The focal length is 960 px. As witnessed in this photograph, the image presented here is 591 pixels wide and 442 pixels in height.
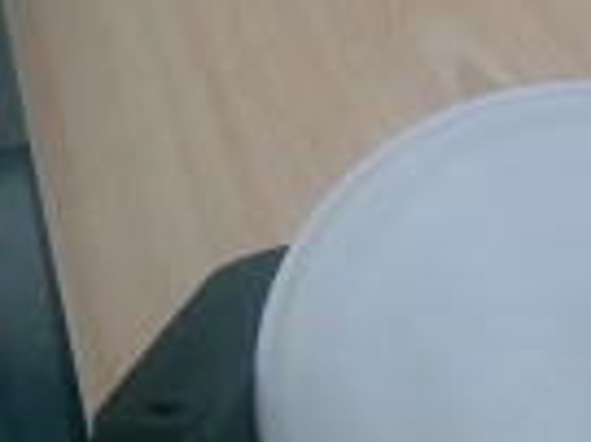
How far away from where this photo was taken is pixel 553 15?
0.344 m

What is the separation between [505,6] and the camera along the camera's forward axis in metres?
0.350

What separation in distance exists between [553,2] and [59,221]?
189mm

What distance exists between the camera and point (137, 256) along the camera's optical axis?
0.305 metres

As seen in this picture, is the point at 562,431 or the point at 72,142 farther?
the point at 72,142

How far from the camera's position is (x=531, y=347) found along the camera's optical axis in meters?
0.083

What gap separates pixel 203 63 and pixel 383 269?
275 millimetres

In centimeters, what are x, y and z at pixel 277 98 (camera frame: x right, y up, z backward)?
(-0.4, 4.2, -33.9)

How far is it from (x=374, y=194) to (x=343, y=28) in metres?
0.270

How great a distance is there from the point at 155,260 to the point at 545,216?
0.727 ft

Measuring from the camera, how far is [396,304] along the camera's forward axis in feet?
0.290

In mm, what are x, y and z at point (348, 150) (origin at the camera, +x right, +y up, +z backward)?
(18, 23, -318)

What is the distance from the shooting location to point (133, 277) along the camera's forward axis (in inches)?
11.81

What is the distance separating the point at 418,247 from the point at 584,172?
1.9 centimetres

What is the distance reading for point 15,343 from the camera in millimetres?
372

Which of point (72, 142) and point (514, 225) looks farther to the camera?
point (72, 142)

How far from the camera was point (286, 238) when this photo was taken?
29.9cm

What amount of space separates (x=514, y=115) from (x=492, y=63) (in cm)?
23.8

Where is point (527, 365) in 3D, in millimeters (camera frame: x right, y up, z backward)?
(21, -13, -82)

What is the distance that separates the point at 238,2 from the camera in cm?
37.6

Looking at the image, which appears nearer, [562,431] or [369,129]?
[562,431]
